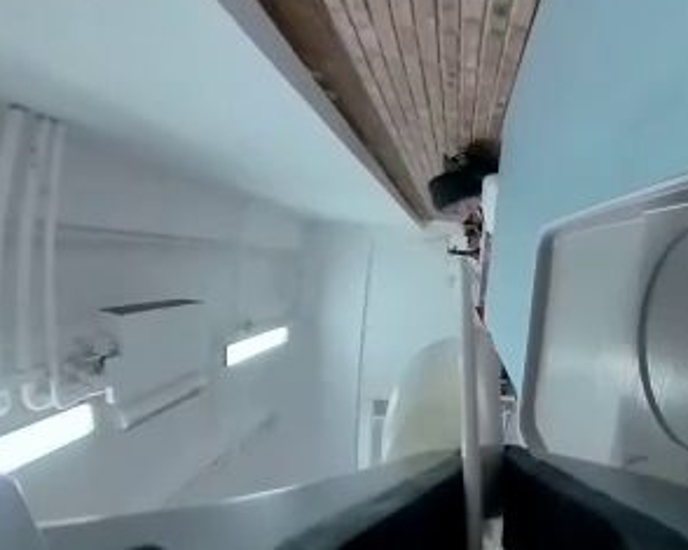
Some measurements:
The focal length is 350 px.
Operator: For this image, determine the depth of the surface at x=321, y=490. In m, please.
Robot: 0.08m
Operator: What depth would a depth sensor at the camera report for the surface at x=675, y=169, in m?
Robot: 0.12m
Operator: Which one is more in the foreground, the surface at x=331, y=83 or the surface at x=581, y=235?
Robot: the surface at x=581, y=235
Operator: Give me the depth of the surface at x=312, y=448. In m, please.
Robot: 5.16m
